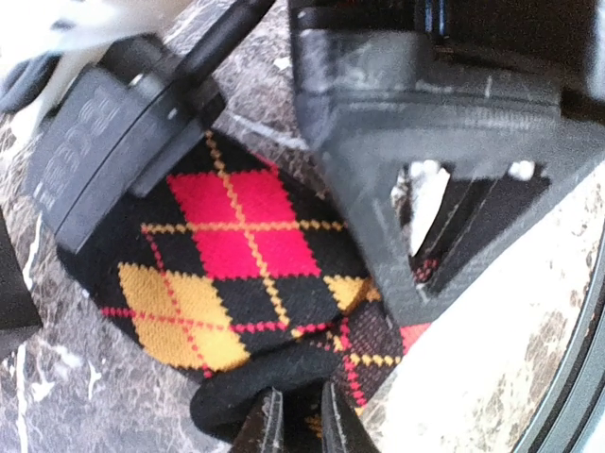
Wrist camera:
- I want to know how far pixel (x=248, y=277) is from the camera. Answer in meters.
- 0.101 meters.
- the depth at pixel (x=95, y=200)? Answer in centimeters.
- 5.6 centimeters.
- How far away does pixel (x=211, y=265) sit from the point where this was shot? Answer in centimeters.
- 10.1 centimeters.
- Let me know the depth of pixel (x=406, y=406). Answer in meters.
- 0.106 meters.
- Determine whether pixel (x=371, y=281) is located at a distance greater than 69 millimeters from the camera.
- Yes.
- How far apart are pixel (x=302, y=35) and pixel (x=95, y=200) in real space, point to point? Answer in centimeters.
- 4.8 centimeters.
